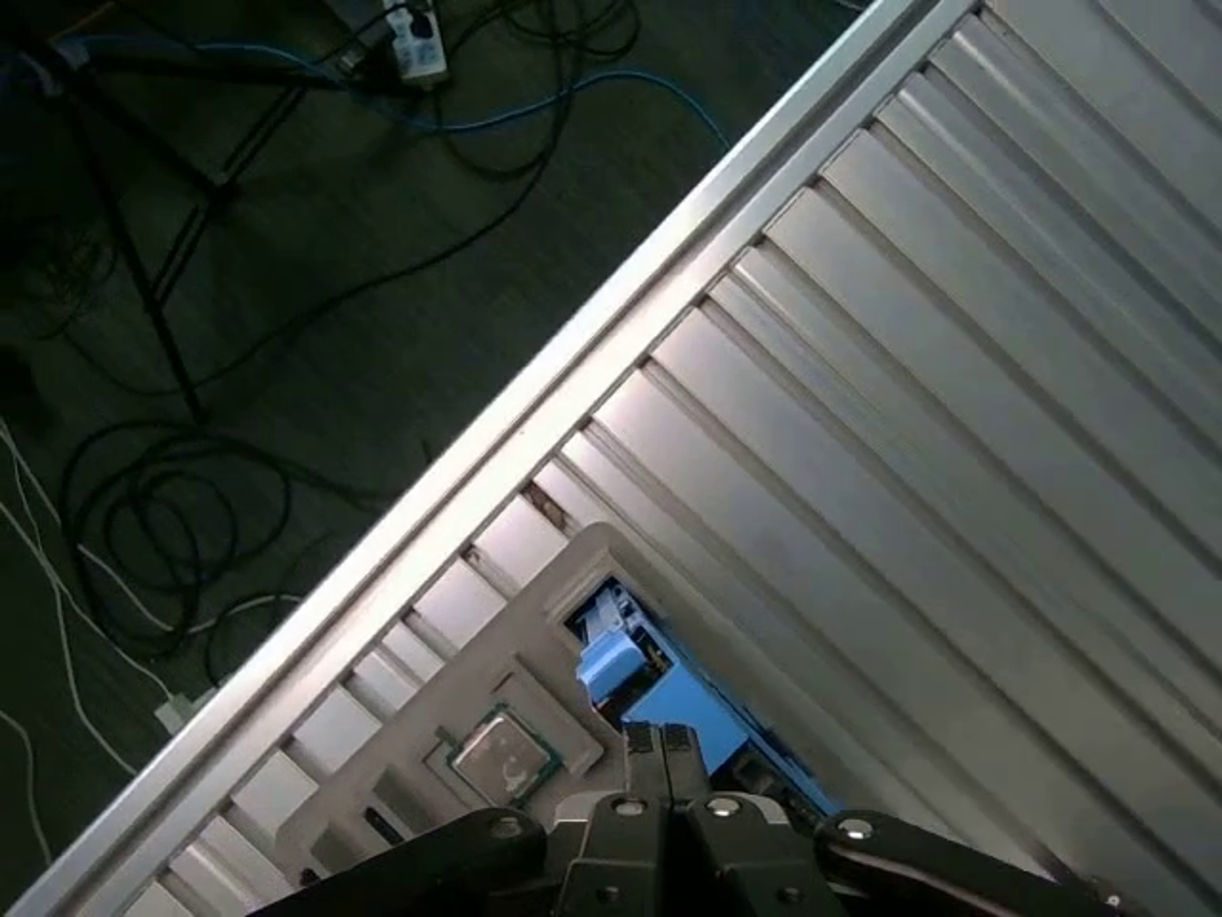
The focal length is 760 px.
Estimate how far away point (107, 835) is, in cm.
33.5
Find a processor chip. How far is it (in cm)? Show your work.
Position in the image: (503, 759)
Edge pixels: (474, 733), (531, 789)
Span in the image = sqrt((531 - 474)^2 + (789 - 733)^2) = 80 px
Real span ≈ 3.5 cm
Distance = focal length * real span / span in the image = 760 * 3.5 / 80 = 33.2 cm
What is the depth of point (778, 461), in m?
0.354
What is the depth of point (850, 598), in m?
0.353
